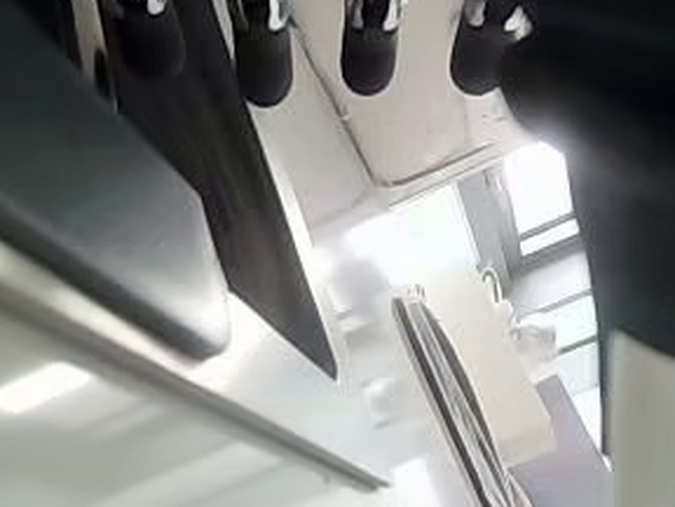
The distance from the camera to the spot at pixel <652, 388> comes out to 6.6 cm.
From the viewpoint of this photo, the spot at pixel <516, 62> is 6.1 cm away.
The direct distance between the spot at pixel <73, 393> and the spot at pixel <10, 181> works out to 3.3 cm.
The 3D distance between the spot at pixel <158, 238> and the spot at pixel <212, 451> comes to 4.4 cm.
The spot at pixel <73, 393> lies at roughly 9.4 cm from the camera.
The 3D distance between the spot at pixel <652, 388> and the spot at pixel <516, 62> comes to 3.2 cm.
